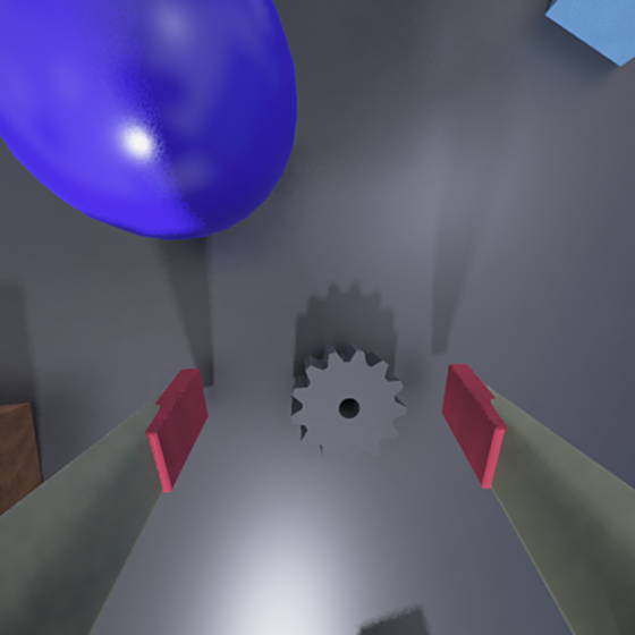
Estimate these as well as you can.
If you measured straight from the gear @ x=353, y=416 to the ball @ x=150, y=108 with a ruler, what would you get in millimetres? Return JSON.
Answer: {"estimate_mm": 94}
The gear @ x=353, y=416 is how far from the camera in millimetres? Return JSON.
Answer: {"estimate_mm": 104}
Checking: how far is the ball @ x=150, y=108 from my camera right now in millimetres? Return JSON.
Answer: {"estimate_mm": 51}
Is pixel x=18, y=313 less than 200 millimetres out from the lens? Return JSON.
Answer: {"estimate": true}
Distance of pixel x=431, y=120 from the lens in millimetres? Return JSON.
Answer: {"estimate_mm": 114}
